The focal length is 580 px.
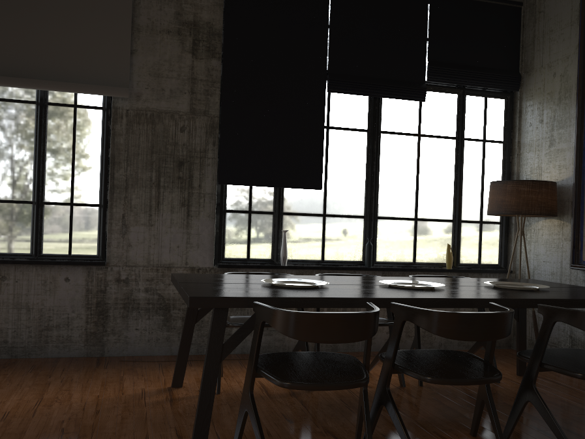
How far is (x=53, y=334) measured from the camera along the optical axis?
5919 millimetres

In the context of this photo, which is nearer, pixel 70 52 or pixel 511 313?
pixel 511 313

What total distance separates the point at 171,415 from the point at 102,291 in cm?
219

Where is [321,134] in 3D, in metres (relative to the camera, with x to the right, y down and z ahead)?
(0.34, -0.99, 6.73)

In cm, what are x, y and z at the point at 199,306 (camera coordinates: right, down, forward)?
(-57, 53, 352)

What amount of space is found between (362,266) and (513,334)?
2221 mm

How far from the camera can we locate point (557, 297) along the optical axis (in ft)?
14.1

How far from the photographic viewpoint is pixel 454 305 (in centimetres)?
399

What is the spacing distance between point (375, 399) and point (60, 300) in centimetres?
366

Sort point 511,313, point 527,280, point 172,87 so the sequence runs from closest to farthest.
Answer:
point 511,313 < point 527,280 < point 172,87

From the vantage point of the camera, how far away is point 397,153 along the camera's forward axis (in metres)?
7.08

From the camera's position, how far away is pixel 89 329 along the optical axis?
6.01 metres

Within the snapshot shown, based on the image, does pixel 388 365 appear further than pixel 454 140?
No

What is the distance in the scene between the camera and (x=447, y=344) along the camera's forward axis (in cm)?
715

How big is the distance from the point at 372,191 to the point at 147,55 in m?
2.99

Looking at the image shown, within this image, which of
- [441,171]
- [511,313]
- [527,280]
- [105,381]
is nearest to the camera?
[511,313]

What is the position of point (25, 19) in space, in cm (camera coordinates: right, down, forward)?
(-270, -202, 582)

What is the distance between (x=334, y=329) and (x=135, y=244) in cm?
355

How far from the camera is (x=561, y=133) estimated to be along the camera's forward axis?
265 inches

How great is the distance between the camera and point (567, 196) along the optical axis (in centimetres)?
659

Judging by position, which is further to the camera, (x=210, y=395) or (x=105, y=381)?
(x=105, y=381)

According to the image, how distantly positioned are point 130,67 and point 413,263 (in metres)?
3.99

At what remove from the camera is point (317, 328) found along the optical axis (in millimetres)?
3152
